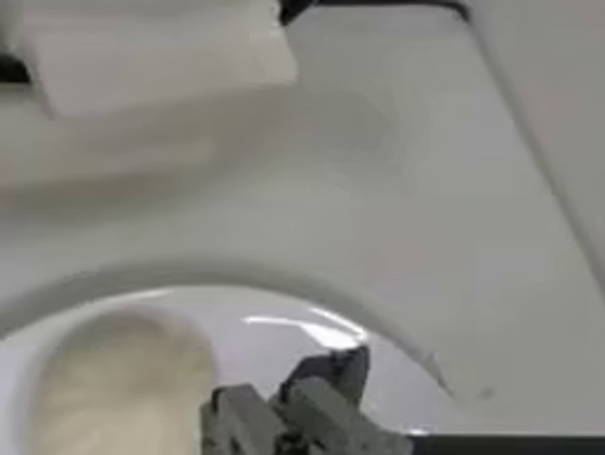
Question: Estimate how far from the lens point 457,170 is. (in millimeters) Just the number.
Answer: 499

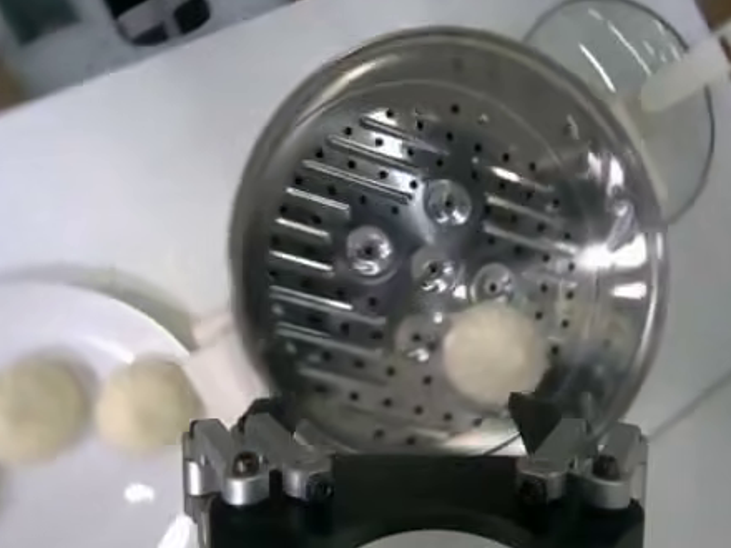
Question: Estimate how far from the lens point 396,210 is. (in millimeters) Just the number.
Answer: 401

